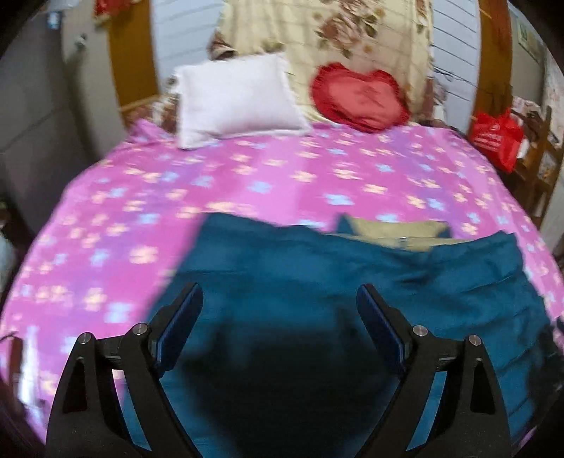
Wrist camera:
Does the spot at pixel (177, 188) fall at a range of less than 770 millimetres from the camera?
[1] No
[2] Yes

2

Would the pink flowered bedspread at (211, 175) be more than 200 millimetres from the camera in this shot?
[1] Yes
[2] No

1

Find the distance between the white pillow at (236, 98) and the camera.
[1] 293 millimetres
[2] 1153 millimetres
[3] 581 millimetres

3

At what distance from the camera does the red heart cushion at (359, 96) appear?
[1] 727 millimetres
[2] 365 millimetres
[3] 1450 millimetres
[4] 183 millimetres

1

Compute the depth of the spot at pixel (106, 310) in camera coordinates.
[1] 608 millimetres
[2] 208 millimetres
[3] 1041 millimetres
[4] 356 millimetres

2

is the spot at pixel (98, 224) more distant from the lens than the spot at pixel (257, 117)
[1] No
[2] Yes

1

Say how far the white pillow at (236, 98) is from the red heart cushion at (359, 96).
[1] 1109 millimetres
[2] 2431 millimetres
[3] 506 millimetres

3

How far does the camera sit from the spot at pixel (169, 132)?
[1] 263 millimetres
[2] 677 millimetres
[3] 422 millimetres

2

